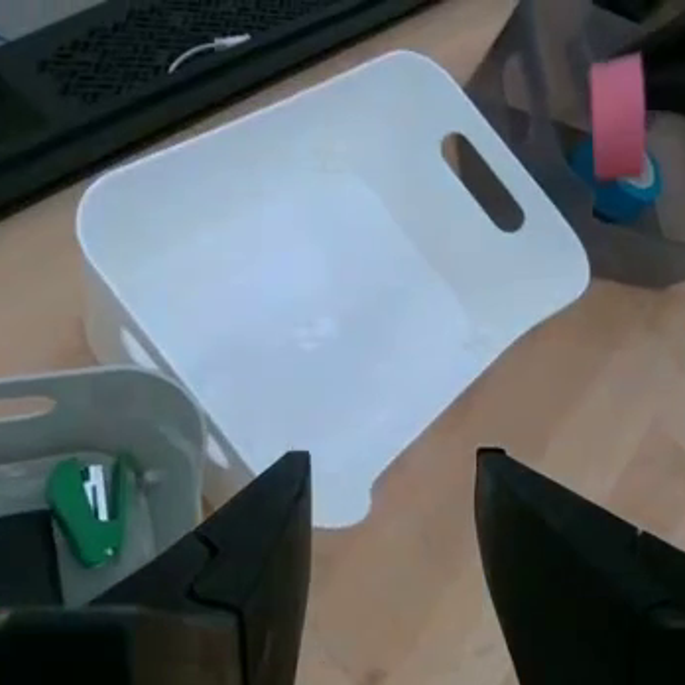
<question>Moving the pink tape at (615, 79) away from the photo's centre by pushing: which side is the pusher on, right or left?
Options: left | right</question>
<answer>left</answer>
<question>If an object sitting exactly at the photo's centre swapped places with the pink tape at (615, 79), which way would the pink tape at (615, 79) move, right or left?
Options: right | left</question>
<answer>left</answer>
